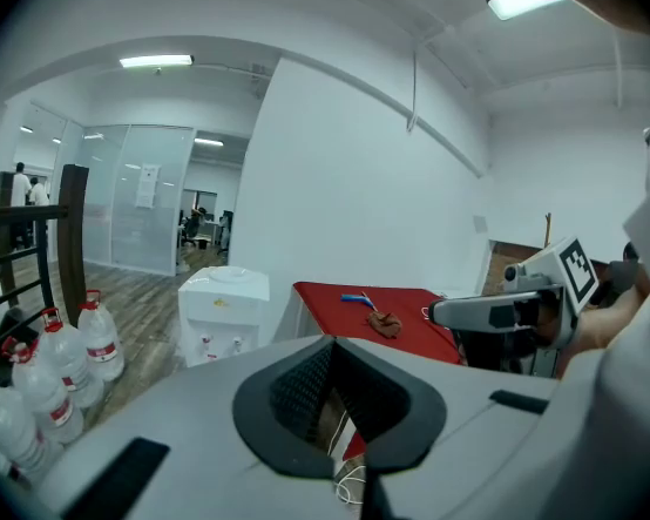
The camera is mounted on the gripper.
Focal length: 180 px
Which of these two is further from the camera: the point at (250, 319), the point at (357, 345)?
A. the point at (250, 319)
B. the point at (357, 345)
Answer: A
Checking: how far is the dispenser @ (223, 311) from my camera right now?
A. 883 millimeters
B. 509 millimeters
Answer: B
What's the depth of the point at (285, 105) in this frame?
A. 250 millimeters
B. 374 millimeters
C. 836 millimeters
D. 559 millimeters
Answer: C
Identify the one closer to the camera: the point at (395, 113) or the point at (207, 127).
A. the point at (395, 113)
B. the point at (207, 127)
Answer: A
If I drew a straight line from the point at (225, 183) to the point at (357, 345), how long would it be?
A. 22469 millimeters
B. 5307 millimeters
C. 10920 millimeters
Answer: B
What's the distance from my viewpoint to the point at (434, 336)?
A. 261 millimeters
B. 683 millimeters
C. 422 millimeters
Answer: B
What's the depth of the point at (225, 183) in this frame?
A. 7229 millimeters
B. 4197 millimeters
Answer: B
